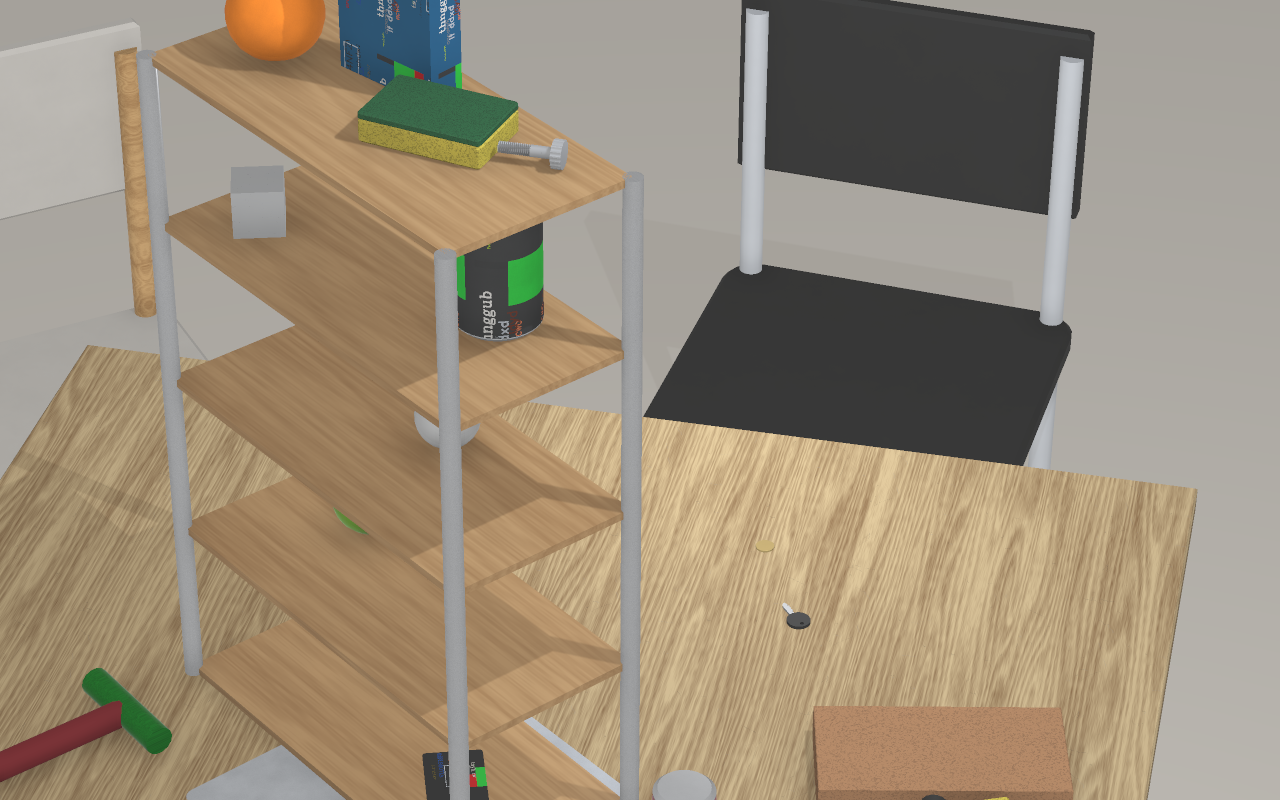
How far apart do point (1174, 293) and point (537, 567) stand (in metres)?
2.083

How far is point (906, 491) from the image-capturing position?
3.585 metres

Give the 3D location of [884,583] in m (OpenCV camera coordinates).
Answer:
(0.233, 0.175, 3.457)

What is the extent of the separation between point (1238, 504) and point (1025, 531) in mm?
1425

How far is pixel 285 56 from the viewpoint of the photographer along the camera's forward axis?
116.23 inches

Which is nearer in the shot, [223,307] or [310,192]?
[310,192]

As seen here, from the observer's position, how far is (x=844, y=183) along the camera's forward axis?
5596mm

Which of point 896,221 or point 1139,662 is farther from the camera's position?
point 896,221

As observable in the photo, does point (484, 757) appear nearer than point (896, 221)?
Yes

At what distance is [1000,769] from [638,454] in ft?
1.551

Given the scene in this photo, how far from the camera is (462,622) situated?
9.545 ft

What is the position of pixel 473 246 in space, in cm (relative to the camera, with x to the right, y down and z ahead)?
(-12.6, -11.6, 274.1)

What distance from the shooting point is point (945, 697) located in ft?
10.867

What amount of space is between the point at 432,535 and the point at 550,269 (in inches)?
95.86

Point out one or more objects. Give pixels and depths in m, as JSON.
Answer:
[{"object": "hammer", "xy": [89, 727], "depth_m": 3.235}, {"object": "bolt", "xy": [539, 151], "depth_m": 2.825}]

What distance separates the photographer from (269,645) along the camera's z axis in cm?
335.9

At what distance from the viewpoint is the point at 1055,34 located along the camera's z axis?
420.4cm

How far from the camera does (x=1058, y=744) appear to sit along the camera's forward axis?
10.510 feet
